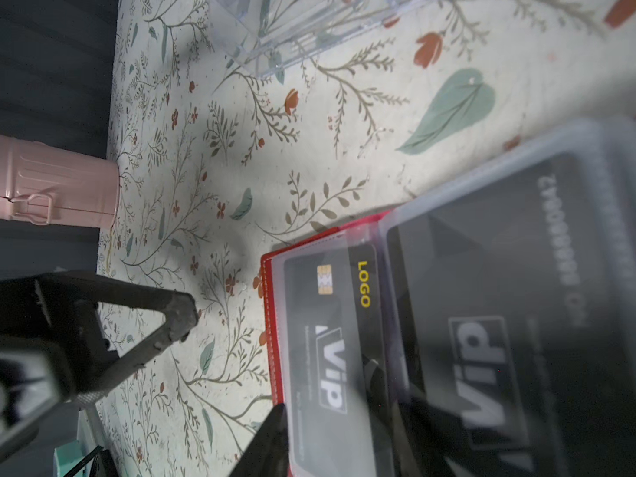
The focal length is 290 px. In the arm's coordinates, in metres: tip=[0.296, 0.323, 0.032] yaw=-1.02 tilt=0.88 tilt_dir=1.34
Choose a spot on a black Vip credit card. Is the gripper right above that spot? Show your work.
Black Vip credit card: at (342, 449)
Where the gripper would land: (347, 422)
Gap right in the image ≈ -0.010 m
Gap up in the image ≈ -0.015 m
Image right, in the arm's axes = (cos(yaw), sin(yaw)) = (cos(-1.02), sin(-1.02)) = (0.523, -0.852)
Image up, in the arm's axes = (-sin(yaw), cos(yaw)) = (0.852, 0.523)
Move = gap right · image right + gap up · image up = -0.010 · (0.523, -0.852) + (-0.015) · (0.852, 0.523) = (-0.018, 0.001) m
New position = tip + move = (0.296, 0.323) + (-0.018, 0.001) = (0.278, 0.324) m
Length of the move = √((-0.018)² + 0.001²) = 0.018 m
Lined up (within 0.02 m)? 0.018 < 0.02, so yes
